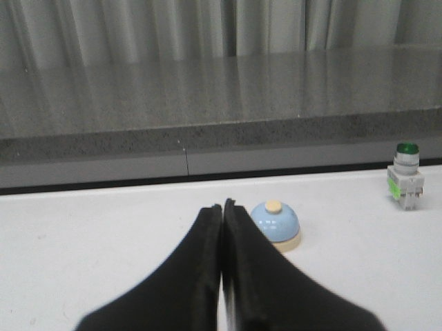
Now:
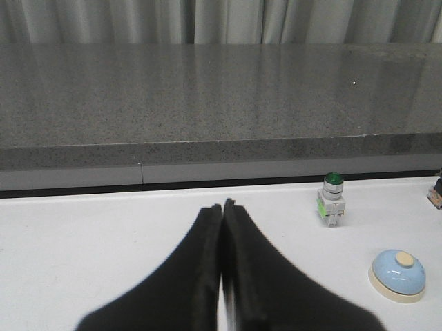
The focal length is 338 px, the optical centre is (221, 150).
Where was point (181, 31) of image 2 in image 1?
[223, 44]
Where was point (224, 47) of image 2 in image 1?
[267, 55]
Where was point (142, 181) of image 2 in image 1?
[188, 172]
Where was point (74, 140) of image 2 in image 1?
[119, 126]
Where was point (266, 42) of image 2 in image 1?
[310, 49]
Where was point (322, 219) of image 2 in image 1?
[396, 203]
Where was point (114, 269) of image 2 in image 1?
[159, 251]
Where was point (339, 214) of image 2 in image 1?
[417, 194]
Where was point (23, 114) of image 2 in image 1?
[72, 111]
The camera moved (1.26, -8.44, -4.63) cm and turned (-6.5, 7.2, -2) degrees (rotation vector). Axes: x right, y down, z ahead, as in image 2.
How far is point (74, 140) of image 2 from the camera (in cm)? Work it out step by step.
Match in image 1: (119, 126)
Lens distortion: small
Without the rotation = (119, 126) rotated by (6.5, -7.2, 2) degrees = (70, 80)
Shift in y = 80 - 140 = -60 px
Pixels from centre = 80 - 150 = -70 px
Depth = (focal length · move down - pixels from centre · move ahead) / shift = (338 · (-8.44) - (-70) · (-4.63)) / (-60) = (-2852.72 - 324.1) / (-60) = -3176.82 / (-60) = 52.9 cm
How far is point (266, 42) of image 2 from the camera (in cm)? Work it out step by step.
Match in image 1: (310, 49)
Lens distortion: small
Without the rotation = (310, 49) rotated by (6.5, -7.2, 2) degrees = (273, 11)
Shift in y = 11 - 42 = -31 px
Pixels from centre = 11 - 150 = -139 px
Depth = (focal length · move down - pixels from centre · move ahead) / shift = (338 · (-8.44) - (-139) · (-4.63)) / (-31) = (-2852.72 - 643.57) / (-31) = -3496.29 / (-31) = 112.8 cm
